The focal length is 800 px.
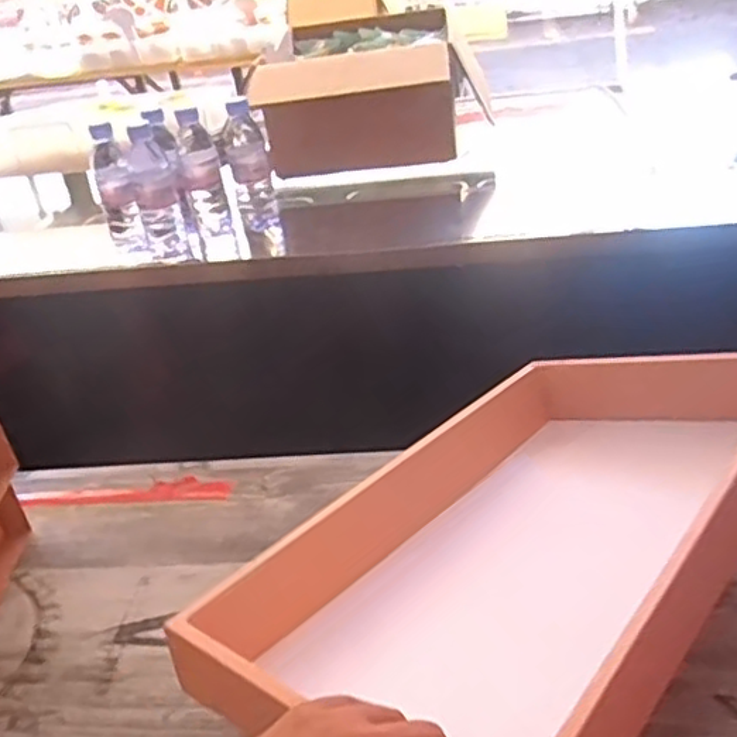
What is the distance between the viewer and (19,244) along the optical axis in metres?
1.254

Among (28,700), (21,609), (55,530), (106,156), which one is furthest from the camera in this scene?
(106,156)

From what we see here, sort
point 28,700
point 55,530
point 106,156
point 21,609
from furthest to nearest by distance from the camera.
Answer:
1. point 106,156
2. point 55,530
3. point 21,609
4. point 28,700

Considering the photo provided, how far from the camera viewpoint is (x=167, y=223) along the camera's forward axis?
1132 mm

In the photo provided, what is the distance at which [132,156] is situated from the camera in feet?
3.629

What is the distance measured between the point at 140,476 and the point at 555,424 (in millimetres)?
445

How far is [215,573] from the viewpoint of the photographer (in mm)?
728

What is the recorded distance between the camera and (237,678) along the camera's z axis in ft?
1.588

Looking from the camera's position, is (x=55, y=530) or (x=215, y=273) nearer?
(x=55, y=530)

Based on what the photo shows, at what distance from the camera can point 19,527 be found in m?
0.804

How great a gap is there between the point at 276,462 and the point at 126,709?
29.7 cm

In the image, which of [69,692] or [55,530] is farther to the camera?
[55,530]

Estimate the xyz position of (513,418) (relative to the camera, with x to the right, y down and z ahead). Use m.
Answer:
(0.153, 0.053, 0.843)

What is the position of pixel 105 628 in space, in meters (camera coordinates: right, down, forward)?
(-0.225, 0.222, 0.684)

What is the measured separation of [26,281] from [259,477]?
0.546 m

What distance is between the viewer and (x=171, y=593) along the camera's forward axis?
0.711m

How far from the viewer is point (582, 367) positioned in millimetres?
794

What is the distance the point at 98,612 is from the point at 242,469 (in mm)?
207

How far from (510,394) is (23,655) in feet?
1.697

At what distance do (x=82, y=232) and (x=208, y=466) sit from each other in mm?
570

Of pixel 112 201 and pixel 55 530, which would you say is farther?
pixel 112 201

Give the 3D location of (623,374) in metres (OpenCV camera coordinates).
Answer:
(0.246, 0.006, 0.770)

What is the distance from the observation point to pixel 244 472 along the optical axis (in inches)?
33.11
